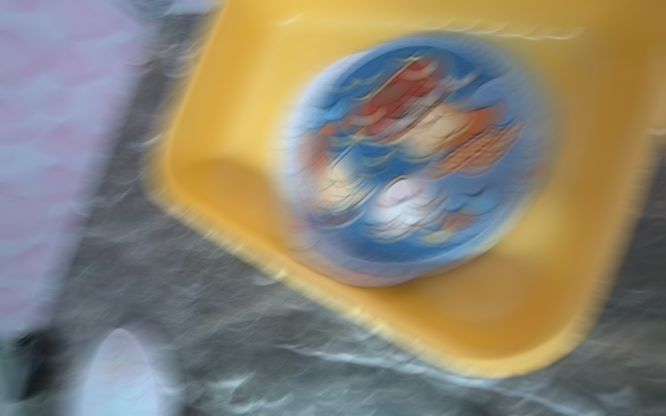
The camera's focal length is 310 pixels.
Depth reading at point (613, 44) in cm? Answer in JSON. {"value_cm": 20.4}
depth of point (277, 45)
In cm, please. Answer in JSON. {"value_cm": 35.1}
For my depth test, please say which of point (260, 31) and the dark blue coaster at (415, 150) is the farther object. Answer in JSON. {"value": "point (260, 31)"}
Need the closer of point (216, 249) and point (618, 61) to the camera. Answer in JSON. {"value": "point (618, 61)"}
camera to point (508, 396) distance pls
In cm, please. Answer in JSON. {"value_cm": 20.2}
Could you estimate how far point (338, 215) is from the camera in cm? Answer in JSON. {"value_cm": 25.1}
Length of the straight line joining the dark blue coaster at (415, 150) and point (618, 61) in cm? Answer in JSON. {"value_cm": 13.7}
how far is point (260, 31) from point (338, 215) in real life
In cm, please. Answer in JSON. {"value_cm": 22.8}
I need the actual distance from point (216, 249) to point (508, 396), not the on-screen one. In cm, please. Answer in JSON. {"value_cm": 29.0}
